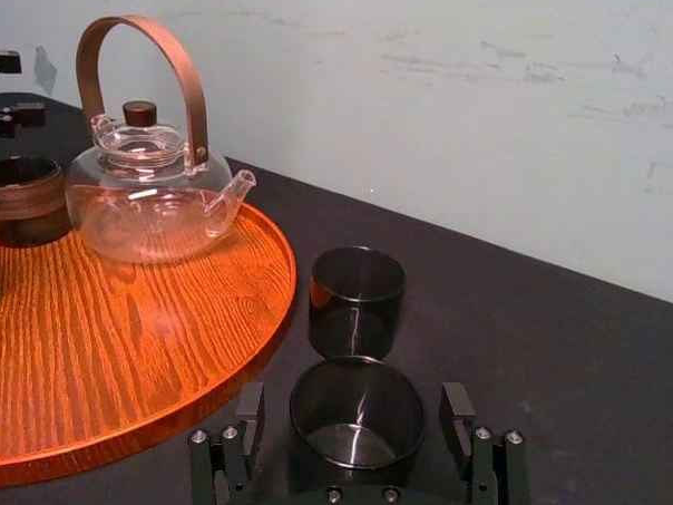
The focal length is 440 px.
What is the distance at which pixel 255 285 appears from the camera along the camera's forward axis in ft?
1.194

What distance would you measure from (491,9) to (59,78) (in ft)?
2.318

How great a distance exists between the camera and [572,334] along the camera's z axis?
0.350 metres

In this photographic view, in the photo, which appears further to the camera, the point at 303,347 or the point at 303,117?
the point at 303,117

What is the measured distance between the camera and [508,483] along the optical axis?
0.449 feet

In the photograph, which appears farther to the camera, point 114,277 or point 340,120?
point 340,120

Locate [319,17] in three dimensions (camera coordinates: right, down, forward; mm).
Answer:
(-18, -249, 470)

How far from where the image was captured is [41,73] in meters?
0.765

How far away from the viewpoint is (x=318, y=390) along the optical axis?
242 millimetres

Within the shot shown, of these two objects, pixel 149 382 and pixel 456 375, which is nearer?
pixel 149 382

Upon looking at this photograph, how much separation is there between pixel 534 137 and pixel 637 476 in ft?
0.958

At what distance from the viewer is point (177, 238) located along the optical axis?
0.364 meters

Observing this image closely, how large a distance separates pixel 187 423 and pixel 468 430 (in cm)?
16.7

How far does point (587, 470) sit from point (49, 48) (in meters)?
0.903

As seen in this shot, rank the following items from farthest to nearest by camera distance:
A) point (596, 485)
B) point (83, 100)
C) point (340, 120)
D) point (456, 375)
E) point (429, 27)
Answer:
point (340, 120), point (429, 27), point (83, 100), point (456, 375), point (596, 485)

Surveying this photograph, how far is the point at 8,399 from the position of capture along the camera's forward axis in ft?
0.829

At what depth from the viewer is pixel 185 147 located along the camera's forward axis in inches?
13.73

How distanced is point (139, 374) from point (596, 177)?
414mm

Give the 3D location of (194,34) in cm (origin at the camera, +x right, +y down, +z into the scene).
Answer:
(-18.0, -27.7, 56.0)

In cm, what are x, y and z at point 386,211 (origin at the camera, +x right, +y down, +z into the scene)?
(5.7, -4.7, 50.7)

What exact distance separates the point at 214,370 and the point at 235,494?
6.12 inches

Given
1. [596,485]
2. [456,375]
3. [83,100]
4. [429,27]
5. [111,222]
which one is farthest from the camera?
[429,27]

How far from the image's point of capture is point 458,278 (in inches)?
15.98
